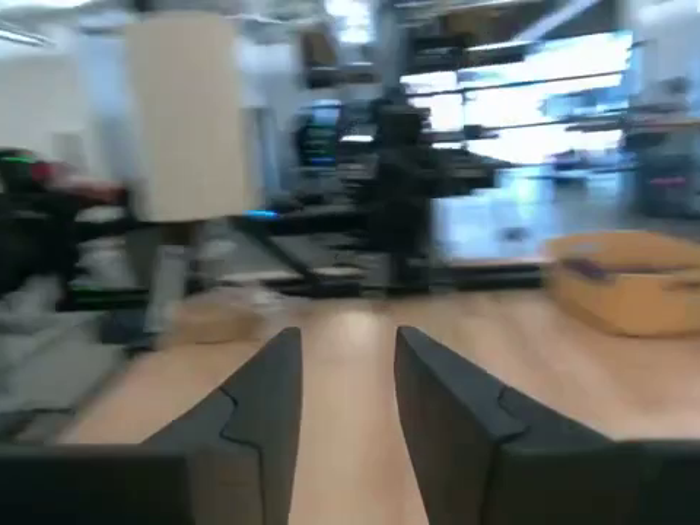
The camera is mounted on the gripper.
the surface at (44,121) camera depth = 4.35 metres.
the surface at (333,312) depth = 0.71 metres.
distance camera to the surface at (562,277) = 0.67 metres.
